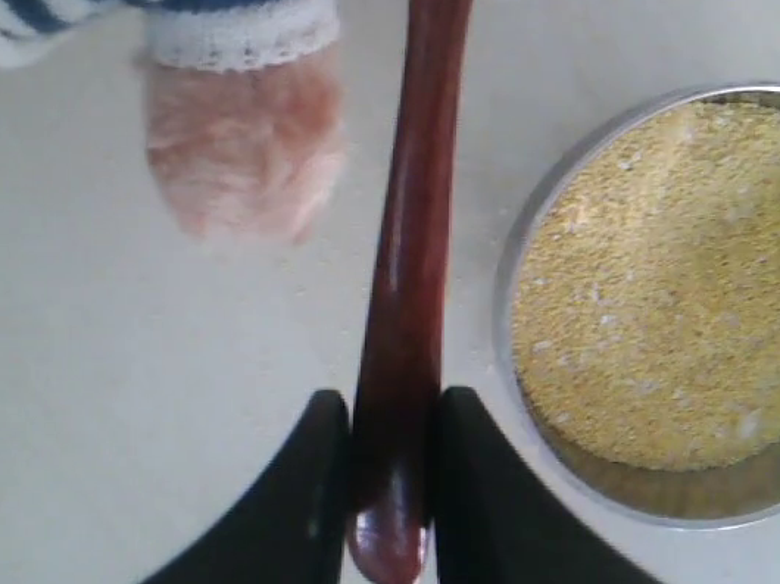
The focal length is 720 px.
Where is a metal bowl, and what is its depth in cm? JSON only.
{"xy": [715, 497], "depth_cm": 24.0}
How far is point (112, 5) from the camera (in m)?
0.149
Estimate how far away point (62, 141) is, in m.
0.252
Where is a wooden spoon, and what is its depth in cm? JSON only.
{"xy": [402, 358], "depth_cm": 11.2}
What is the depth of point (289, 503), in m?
0.082
